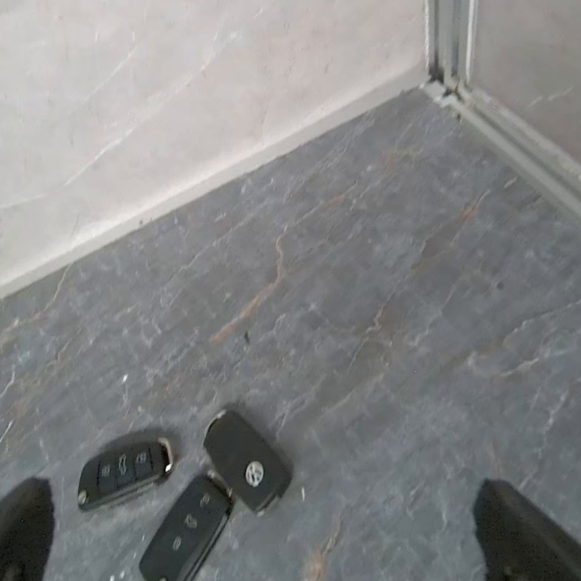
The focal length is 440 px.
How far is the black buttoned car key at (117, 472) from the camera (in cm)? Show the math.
Actual span ≈ 6.7 cm
Edges: (79, 488), (171, 450)
Apparent span = √((171 − 79)² + (488 − 450)²) = 100 px
Distance from the camera = focal length × actual span / apparent span = 440 × 6.7 / 100 = 29.5 cm
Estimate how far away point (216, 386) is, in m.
0.340
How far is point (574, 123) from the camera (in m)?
0.373
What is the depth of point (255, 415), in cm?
31.7
